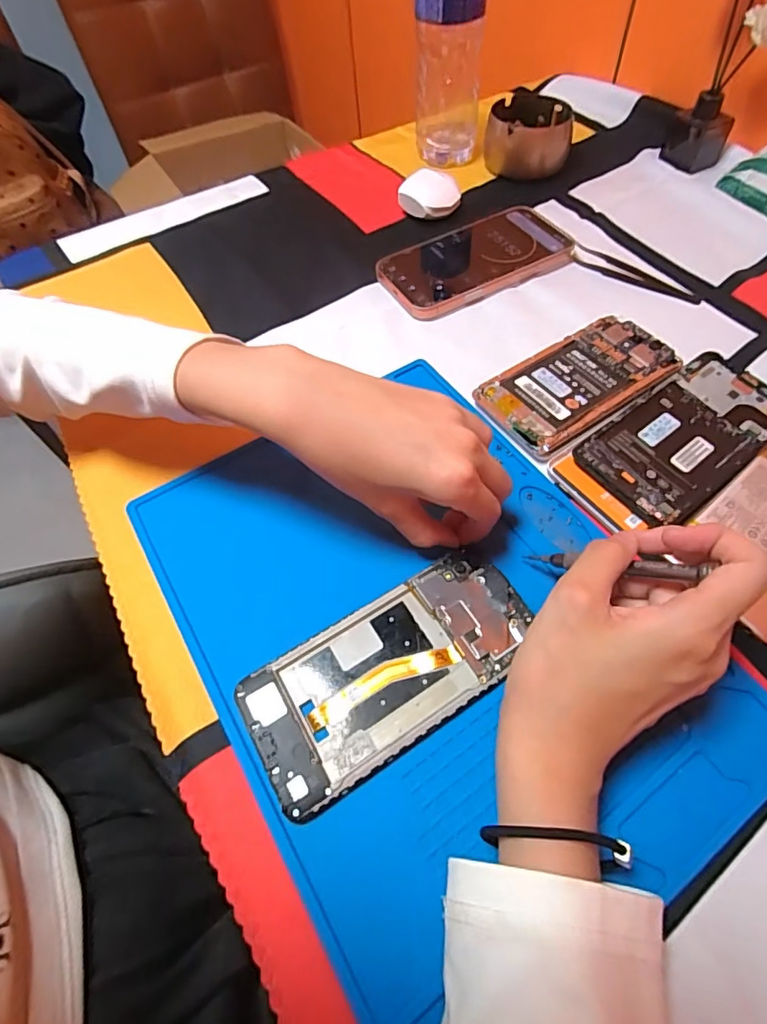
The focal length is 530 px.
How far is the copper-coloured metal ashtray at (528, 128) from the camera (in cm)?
55.0
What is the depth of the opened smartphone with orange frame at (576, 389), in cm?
36.8
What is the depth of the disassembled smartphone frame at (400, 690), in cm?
26.7
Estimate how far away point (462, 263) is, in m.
0.450
